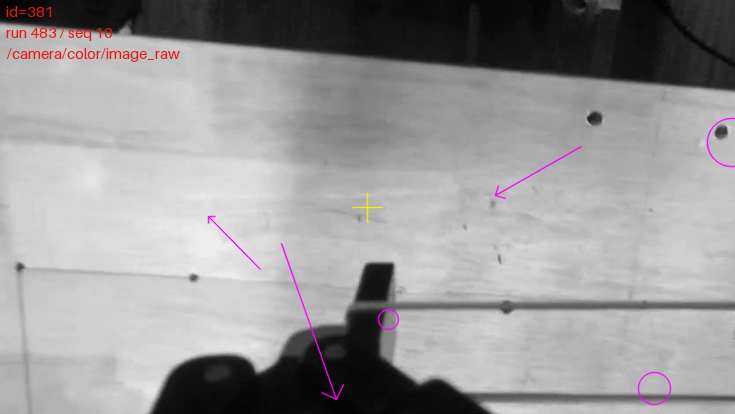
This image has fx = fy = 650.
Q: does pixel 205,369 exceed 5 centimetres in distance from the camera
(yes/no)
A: Yes.
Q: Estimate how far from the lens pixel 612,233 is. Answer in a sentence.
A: The range from the camera to pixel 612,233 is 39.5 centimetres.
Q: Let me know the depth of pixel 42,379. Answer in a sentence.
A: The picture puts pixel 42,379 at a depth of 44.4 centimetres.
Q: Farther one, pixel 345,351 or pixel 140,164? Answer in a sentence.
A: Comparing pixel 345,351 with pixel 140,164, the object at greater depth is pixel 140,164.
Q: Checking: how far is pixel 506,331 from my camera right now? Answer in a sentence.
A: Measured from the camera, pixel 506,331 is 41.4 centimetres away.
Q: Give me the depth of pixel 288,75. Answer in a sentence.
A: The camera sees pixel 288,75 at a depth of 38.5 centimetres.
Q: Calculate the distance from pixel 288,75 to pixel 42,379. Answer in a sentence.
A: The actual distance between pixel 288,75 and pixel 42,379 is close to 25.2 centimetres.
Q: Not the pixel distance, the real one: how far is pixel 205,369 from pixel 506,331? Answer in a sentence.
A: As the crow flies, pixel 205,369 to pixel 506,331 is 32.9 centimetres.
